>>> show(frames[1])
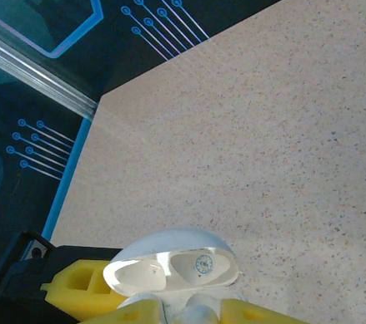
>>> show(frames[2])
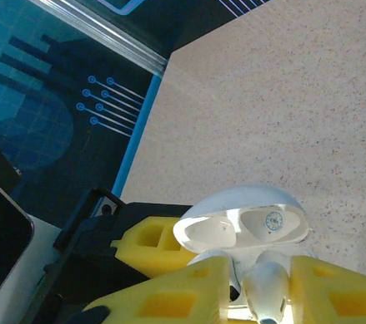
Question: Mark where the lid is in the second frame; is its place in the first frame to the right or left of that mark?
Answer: Left

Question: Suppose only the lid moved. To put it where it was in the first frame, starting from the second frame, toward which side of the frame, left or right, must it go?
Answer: Left

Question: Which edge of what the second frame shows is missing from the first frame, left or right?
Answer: Left

